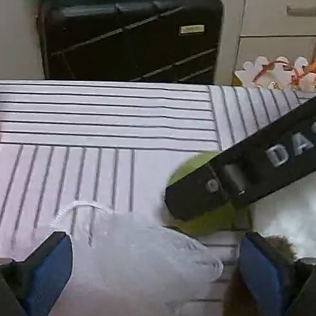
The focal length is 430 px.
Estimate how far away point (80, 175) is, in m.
0.244
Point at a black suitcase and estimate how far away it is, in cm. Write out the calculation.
Pixel: (130, 33)
Edge pixels: (36, 23), (221, 28)
Span in the image = sqrt((221 - 36)^2 + (28 - 23)^2) = 185 px
Actual span ≈ 34.6 cm
Distance = focal length * actual span / span in the image = 430 * 34.6 / 185 = 80.4 cm
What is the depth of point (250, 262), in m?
0.123
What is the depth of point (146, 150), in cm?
26.3
